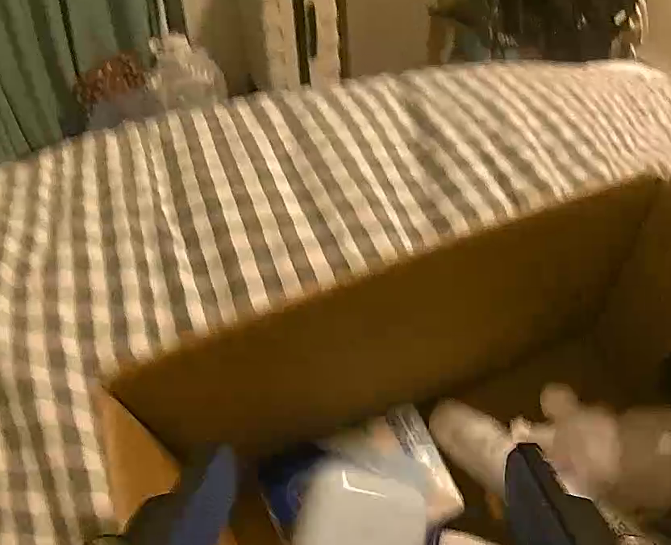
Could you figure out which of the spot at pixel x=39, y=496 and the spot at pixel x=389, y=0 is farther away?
The spot at pixel x=389, y=0.
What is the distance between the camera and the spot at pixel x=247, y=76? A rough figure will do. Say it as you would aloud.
Two thousand thirty-three millimetres.
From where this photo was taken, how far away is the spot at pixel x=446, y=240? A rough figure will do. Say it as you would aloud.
One hundred forty-five millimetres.
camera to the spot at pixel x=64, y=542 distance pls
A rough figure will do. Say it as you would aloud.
One hundred sixty-three millimetres.
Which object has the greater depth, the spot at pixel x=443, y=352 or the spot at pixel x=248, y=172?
The spot at pixel x=248, y=172.
